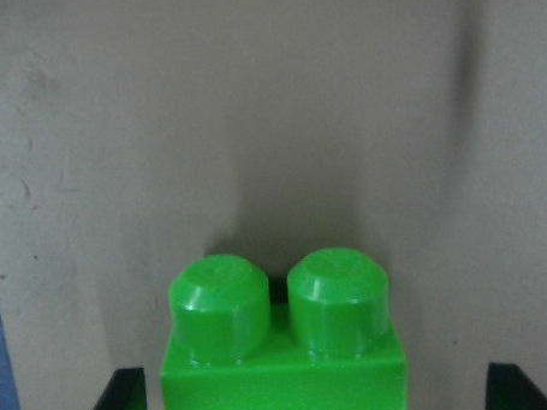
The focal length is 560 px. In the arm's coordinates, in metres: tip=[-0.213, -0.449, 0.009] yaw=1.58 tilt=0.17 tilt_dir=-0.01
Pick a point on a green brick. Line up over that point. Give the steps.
Green brick: pixel (284, 394)
Where the gripper would land: (314, 383)
Gap right in the picture ≈ -0.008 m
Gap up in the picture ≈ 0.007 m
Picture right, in the arm's axes = (cos(yaw), sin(yaw)) = (cos(1.58), sin(1.58)) = (-0.009, 1.000)
Picture up, in the arm's axes = (-sin(yaw), cos(yaw)) = (-1.000, -0.009)
Move = gap right × picture right + gap up × picture up = -0.008 × (-0.009, 1.000) + 0.007 × (-1.000, -0.009) = (-0.007, -0.008) m
New position = tip + move = (-0.213, -0.449) + (-0.007, -0.008) = (-0.220, -0.457) m
Length of the move = √((-0.007)² + (-0.008)²) = 0.011 m
Lined up before the move (within 0.02 m)? 0.011 < 0.02, so yes
